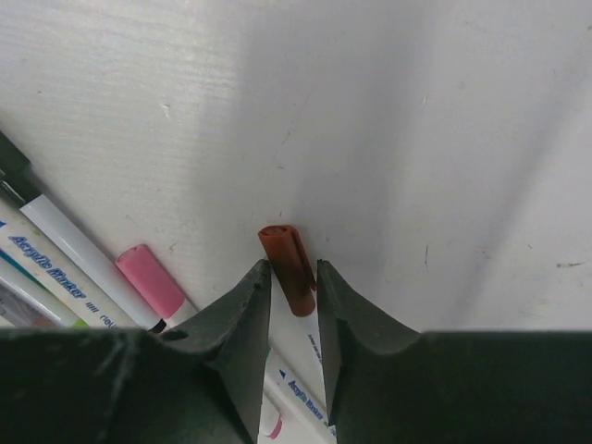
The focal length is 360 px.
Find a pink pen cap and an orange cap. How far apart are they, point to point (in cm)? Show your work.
Pink pen cap: pixel (139, 264), depth ~ 14.0 cm
Orange cap: pixel (280, 240), depth ~ 13.6 cm
Difference across the image ~ 5.6 cm
Depth difference = 14.0 - 13.6 = 0.4 cm
Straight-line distance = sqrt(difference across the image**2 + depth difference**2) = sqrt(5.6**2 + 0.4**2) = 5.6 cm
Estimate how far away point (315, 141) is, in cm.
13.0
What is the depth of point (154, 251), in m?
0.14
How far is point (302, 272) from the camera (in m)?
0.15
